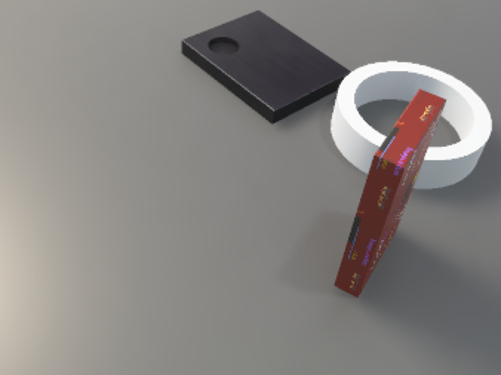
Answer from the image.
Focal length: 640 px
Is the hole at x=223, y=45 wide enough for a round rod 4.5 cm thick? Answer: no
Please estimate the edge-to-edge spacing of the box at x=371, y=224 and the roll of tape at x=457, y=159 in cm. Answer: 3.3
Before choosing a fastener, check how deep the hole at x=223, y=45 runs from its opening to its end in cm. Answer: 0.5
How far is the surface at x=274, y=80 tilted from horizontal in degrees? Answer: 0
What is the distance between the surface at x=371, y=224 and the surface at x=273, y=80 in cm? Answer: 17.0
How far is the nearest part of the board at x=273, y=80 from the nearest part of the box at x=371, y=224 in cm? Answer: 9.6
